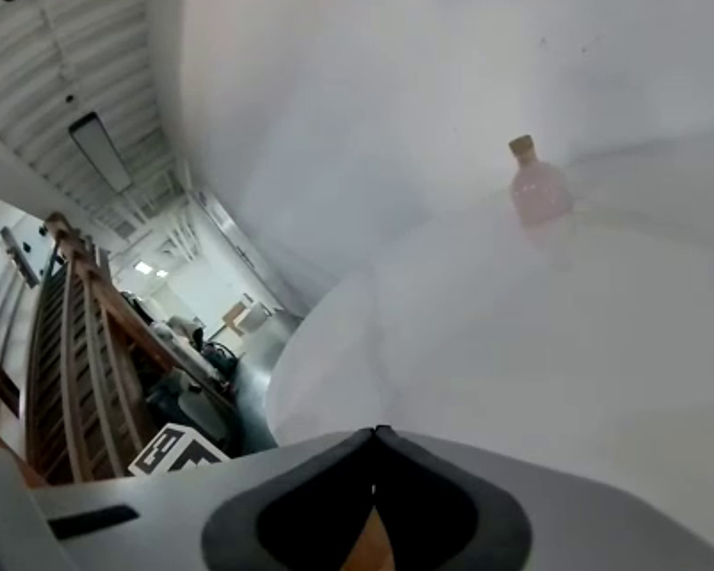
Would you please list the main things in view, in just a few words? Bottle, table, gripper, wooden railing, patterned marker, ceiling light
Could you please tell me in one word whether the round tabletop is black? White
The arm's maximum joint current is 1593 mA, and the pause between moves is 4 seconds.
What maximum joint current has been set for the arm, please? 1593 mA
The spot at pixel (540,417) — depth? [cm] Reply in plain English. 13.3 cm, roughly.
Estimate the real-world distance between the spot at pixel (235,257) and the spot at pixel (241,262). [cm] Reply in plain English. Approximately 9.9 cm.
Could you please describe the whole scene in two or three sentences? A gripper points over a pale, rounded table where a small pinkish bottle with a cork-like stopper stands near a light wall. On the left, the tilted view shows a brown wooden slatted railing, a black-and-white patterned marker and a cluttered room beyond. A white ribbed ceiling with a light fixture is visible at the upper left.
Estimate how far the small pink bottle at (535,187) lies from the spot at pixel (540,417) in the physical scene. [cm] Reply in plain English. Around 28.5 cm, point to point.
